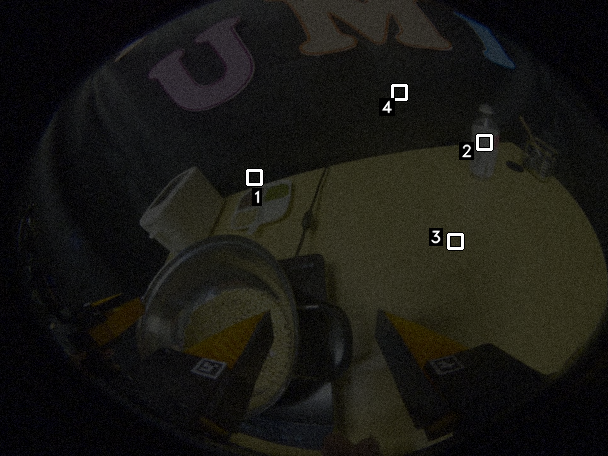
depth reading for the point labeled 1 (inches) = 21
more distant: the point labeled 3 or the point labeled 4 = point labeled 4
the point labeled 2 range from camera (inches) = 9
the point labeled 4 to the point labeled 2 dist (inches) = 9
